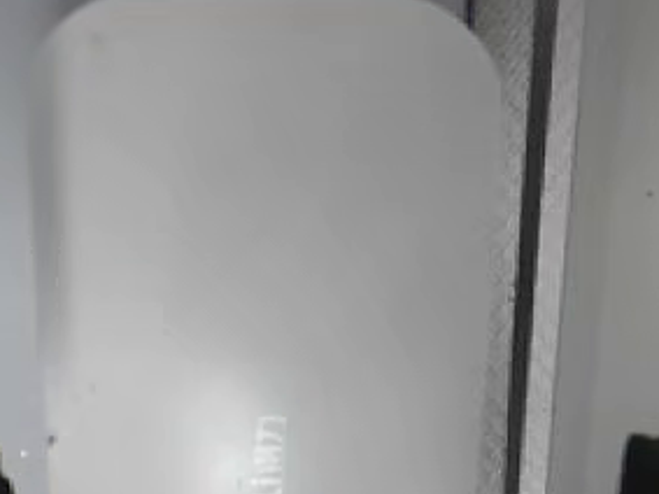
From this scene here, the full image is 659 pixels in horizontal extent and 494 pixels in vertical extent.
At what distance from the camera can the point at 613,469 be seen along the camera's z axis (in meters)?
0.220

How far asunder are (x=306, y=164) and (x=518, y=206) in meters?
0.044

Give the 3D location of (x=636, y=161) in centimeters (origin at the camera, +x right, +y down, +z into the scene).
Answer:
(5.3, -1.5, 20.0)

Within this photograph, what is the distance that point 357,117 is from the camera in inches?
6.97

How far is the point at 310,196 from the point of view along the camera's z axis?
0.179m

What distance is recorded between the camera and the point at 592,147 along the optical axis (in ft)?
0.651

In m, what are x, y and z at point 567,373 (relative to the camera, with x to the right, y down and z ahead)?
(0.044, 0.024, 0.212)

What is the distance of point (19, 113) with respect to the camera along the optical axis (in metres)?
0.186

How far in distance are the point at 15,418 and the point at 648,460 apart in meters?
0.128

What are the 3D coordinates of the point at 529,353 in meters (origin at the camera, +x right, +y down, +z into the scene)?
(0.037, 0.020, 0.211)

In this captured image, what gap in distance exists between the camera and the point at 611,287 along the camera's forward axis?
0.207 metres

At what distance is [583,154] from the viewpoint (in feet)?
0.652

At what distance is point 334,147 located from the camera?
0.178m

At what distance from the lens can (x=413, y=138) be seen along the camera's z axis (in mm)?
181
